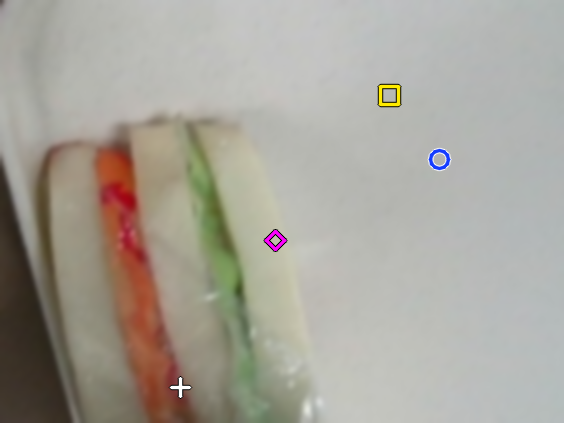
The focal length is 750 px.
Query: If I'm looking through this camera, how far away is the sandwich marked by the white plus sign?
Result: 14.6 cm
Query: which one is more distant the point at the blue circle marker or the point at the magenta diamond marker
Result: the point at the blue circle marker
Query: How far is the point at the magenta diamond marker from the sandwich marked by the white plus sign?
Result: 3.7 cm
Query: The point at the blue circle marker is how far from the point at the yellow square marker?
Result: 2.6 cm
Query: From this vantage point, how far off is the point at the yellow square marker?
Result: 19.9 cm
